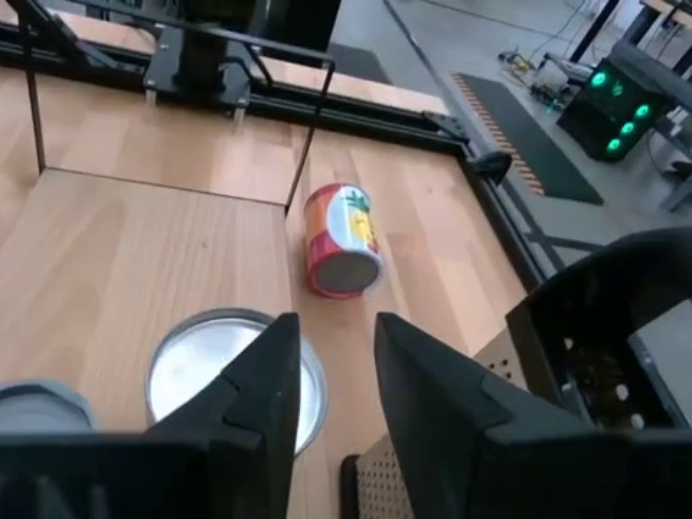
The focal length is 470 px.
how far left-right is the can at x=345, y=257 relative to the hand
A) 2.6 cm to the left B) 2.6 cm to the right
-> B
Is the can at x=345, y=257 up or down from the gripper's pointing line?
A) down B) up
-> A
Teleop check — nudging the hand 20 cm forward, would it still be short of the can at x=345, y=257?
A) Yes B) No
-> A
